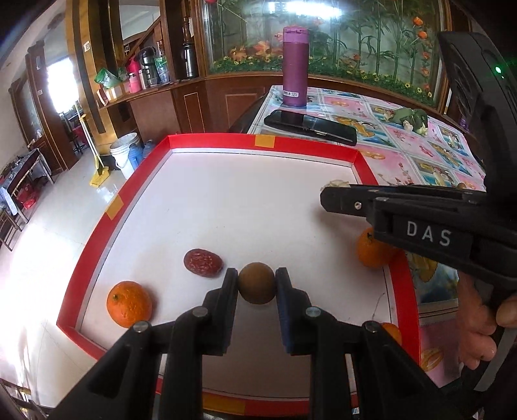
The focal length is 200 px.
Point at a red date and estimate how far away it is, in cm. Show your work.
Position in the image: (203, 262)
Edges: (198, 275), (207, 250)
Span in pixels = √((207 - 198)² + (275 - 250)²) = 27 px
Real span ≈ 1.9 cm
Depth = focal length · real span / span in pixels = 200 · 1.9 / 27 = 14.1 cm
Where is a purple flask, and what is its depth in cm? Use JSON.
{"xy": [295, 66], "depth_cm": 35.1}
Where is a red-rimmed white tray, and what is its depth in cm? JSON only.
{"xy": [258, 140], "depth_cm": 23.5}
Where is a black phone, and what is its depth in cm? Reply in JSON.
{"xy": [310, 126], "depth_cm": 31.1}
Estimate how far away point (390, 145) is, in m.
0.302
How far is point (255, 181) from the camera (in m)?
0.213
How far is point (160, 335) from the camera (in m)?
0.064
